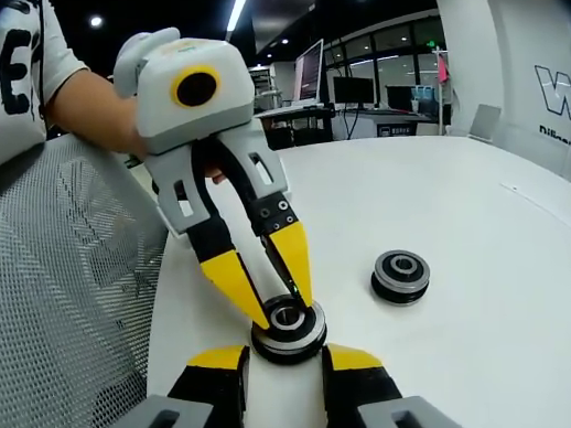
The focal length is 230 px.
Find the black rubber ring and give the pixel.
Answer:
(265,344)

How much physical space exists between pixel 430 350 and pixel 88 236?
0.922 ft

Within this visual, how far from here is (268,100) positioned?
3998 millimetres

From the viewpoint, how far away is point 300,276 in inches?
5.07

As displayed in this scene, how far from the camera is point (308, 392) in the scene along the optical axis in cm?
9.5

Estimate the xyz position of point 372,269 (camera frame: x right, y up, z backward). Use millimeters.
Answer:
(70, -44, -176)

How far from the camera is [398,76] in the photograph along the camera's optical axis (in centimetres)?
305.7

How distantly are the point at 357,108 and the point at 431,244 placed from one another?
8.831 feet

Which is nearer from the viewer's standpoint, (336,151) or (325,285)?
(325,285)

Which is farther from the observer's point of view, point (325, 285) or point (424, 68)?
point (424, 68)

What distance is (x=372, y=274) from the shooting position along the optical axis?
0.530 feet

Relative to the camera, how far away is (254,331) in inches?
4.73

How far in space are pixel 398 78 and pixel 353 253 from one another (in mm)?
4116

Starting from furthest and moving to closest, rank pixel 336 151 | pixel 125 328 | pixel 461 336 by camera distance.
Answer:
pixel 336 151 → pixel 125 328 → pixel 461 336

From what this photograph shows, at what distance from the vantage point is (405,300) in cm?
13.5

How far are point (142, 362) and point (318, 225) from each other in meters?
0.217

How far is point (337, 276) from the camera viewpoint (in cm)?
17.5

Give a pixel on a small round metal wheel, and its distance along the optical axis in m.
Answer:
(290, 331), 0.115 m

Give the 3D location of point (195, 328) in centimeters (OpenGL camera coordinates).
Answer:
(-6.3, -7.9, -14.1)
